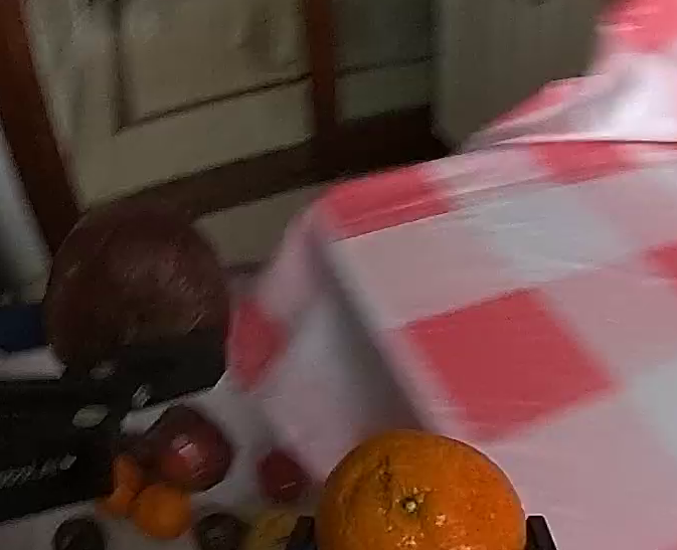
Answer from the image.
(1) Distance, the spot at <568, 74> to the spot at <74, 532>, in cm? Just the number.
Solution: 101.9
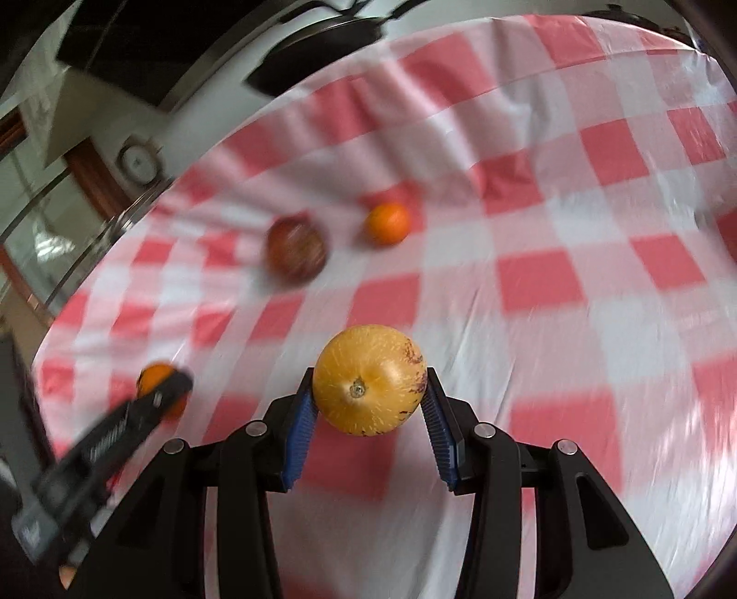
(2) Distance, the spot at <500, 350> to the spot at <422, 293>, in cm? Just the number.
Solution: 7.5
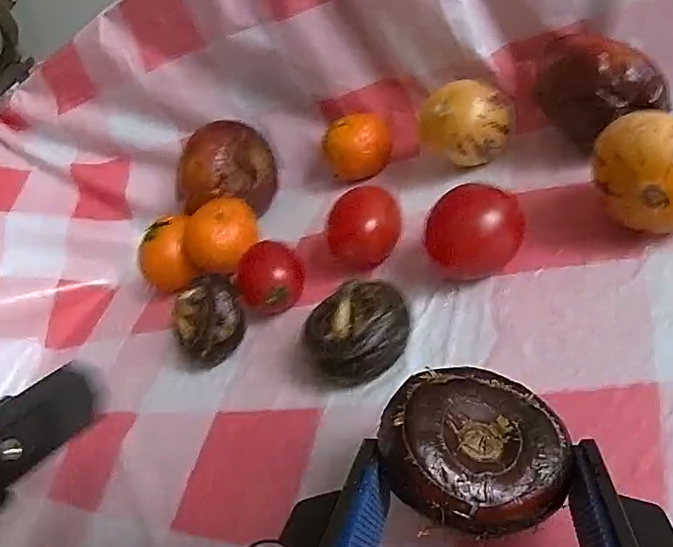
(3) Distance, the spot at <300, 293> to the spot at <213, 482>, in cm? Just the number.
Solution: 9.5
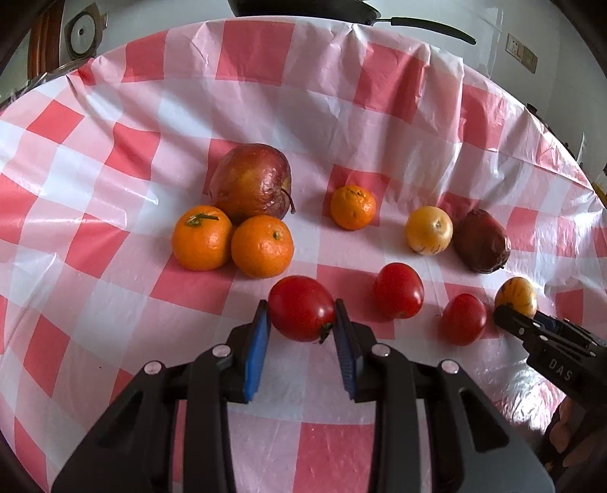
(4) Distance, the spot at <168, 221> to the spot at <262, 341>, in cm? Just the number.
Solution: 15.1
